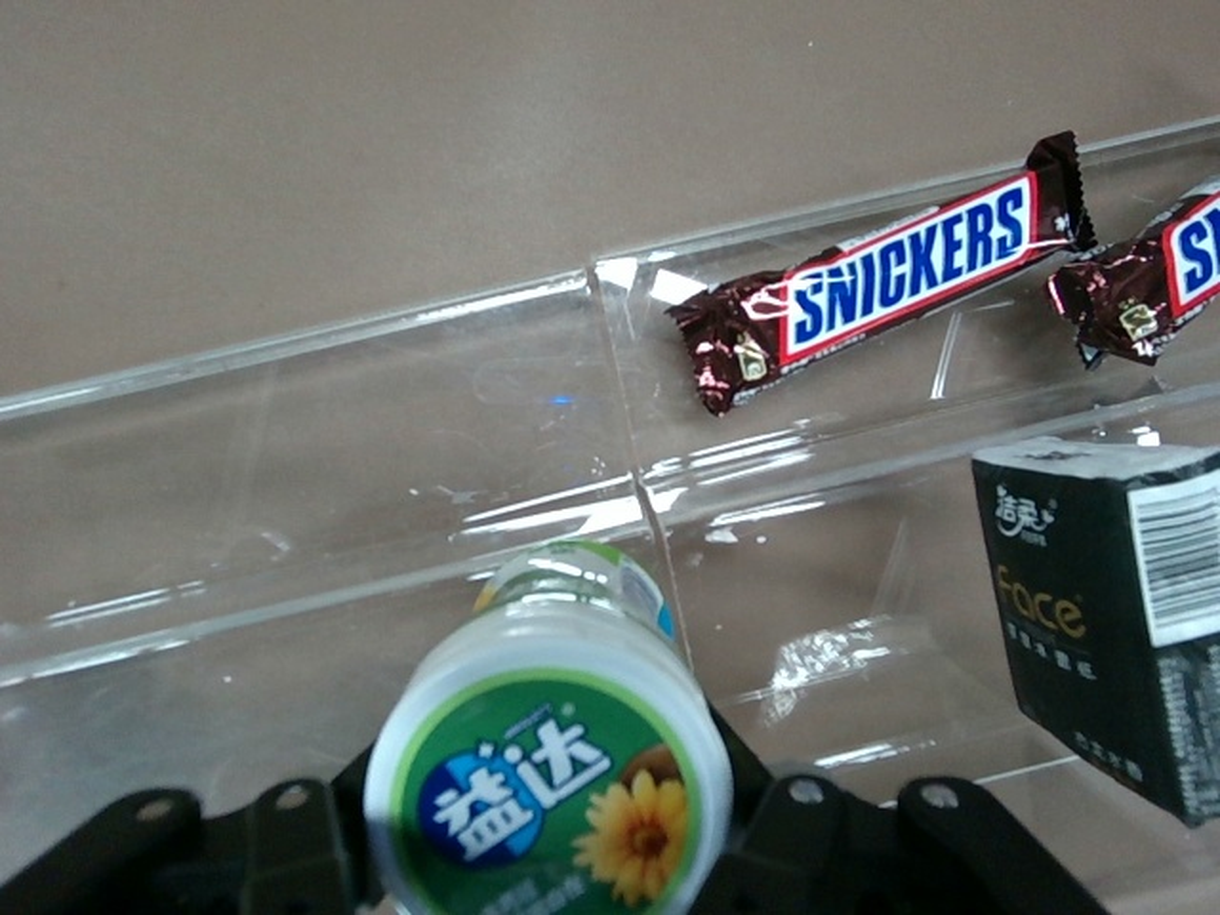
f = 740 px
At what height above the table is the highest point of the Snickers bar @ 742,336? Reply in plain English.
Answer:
Its top is 51 millimetres up.
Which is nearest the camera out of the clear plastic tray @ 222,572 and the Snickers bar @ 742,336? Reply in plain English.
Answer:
The Snickers bar, it seems.
